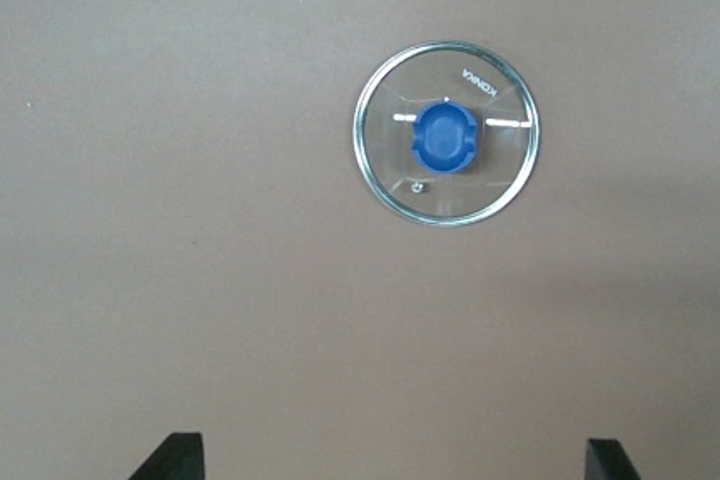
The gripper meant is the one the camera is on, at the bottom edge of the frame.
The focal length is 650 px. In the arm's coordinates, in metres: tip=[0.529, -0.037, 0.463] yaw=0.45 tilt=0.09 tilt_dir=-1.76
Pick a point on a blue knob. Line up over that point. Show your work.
Blue knob: pixel (443, 127)
Going straight down, the gripper lands at: (451, 218)
Offset right in the picture: about -0.004 m
Offset up in the picture: about 0.086 m
Picture right, in the arm's axes = (cos(yaw), sin(yaw)) = (cos(0.45), sin(0.45)) = (0.900, 0.435)
Picture up, in the arm's axes = (-sin(yaw), cos(yaw)) = (-0.435, 0.900)
Move = offset right * picture right + offset up * picture up = -0.004 * (0.900, 0.435) + 0.086 * (-0.435, 0.900) = (-0.041, 0.076) m
New position = tip + move = (0.529, -0.037) + (-0.041, 0.076) = (0.488, 0.039) m
Length of the move = sqrt((-0.041)^2 + 0.076^2) = 0.086 m
Already lined up (within 0.02 m)? 0.086 >= 0.02, so no
